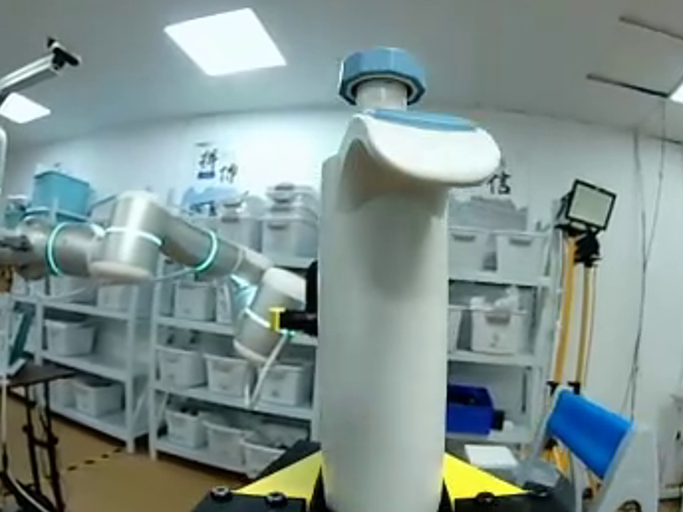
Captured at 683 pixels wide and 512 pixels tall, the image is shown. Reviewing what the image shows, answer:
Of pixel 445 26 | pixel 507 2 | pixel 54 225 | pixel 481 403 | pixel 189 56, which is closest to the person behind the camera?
pixel 54 225

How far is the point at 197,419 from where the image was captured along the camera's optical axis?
238.4 cm

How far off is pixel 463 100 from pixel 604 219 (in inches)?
53.68

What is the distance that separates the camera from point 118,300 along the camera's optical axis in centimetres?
259.0

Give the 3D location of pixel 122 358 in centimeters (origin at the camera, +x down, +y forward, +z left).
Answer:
(78.2, 305.3, 183.3)

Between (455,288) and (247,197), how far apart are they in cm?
138.8

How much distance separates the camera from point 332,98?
2.96 m

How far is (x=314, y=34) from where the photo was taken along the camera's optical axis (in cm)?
219.6

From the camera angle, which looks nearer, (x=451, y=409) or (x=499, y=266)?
(x=451, y=409)

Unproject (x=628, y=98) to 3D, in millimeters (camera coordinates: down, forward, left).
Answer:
(-1106, 2132, -1818)

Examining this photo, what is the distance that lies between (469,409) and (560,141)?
6.480ft

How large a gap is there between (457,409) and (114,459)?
2.20 meters

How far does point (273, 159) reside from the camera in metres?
3.07

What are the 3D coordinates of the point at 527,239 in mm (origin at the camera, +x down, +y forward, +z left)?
(-106, 2056, -970)

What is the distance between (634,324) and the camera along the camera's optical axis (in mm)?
2304

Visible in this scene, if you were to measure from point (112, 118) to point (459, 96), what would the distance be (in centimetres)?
299.3

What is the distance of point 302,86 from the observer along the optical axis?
9.219ft

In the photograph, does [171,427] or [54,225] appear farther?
[171,427]

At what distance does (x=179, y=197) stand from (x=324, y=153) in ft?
4.02

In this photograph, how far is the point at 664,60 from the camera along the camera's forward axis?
5.340 ft

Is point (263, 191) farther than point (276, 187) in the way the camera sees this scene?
Yes

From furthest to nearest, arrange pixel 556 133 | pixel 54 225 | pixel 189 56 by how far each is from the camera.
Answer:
pixel 556 133 > pixel 189 56 > pixel 54 225

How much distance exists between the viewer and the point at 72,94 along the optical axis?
109.81 inches
